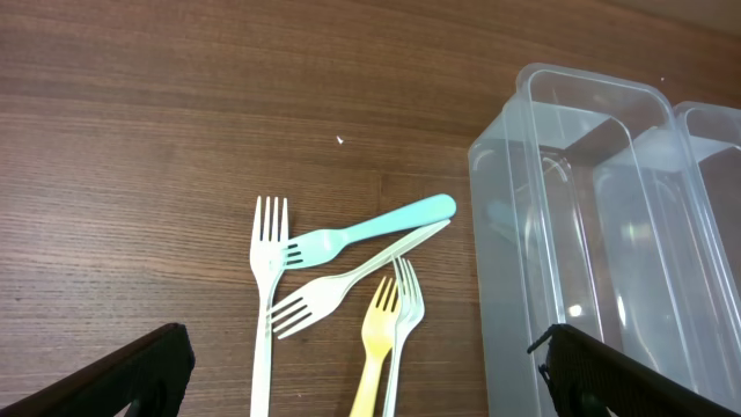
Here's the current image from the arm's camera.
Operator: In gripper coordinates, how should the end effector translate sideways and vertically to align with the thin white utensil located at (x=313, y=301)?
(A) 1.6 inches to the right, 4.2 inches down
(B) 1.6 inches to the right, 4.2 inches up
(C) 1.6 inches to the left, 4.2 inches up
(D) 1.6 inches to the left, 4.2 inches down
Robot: (D) 1.6 inches to the left, 4.2 inches down
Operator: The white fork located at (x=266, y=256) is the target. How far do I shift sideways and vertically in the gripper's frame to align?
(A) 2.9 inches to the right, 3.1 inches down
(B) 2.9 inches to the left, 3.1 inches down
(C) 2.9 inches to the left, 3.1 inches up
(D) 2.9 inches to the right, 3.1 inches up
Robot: (B) 2.9 inches to the left, 3.1 inches down
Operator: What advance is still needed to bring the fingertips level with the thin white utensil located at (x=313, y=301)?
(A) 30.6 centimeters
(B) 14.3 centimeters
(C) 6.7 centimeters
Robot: (B) 14.3 centimeters
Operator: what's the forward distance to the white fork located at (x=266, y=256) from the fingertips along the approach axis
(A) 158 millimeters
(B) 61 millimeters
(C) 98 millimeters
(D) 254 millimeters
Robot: (A) 158 millimeters
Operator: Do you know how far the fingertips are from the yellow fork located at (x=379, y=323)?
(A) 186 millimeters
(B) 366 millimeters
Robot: (A) 186 millimeters
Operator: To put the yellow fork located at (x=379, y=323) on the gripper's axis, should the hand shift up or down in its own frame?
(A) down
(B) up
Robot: (A) down
